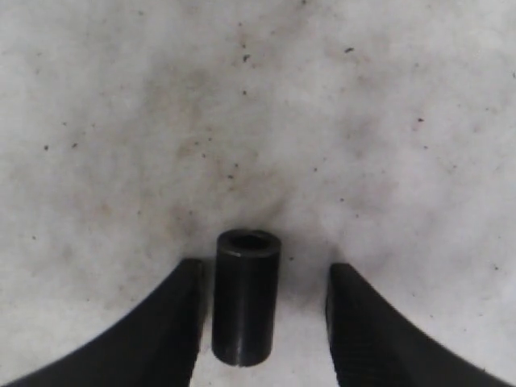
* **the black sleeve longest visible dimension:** 0.035 m.
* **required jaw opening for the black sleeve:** 0.016 m.
